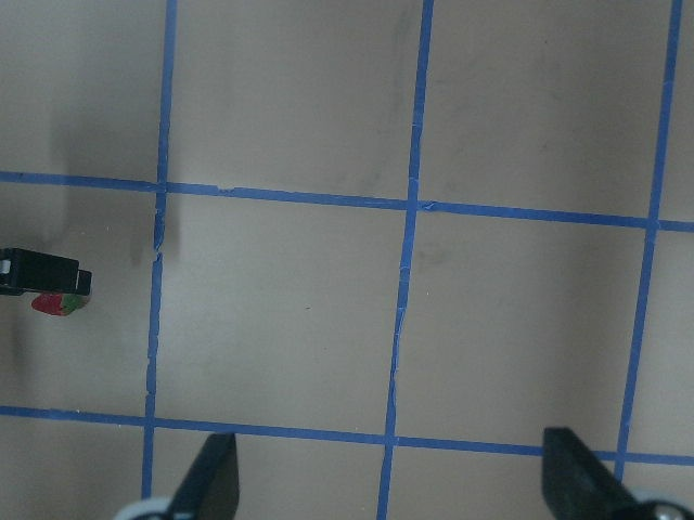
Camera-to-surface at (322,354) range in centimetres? 50.0 centimetres
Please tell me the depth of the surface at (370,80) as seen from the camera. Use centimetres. 47.8 centimetres
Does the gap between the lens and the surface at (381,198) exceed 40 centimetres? yes
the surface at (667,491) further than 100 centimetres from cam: no
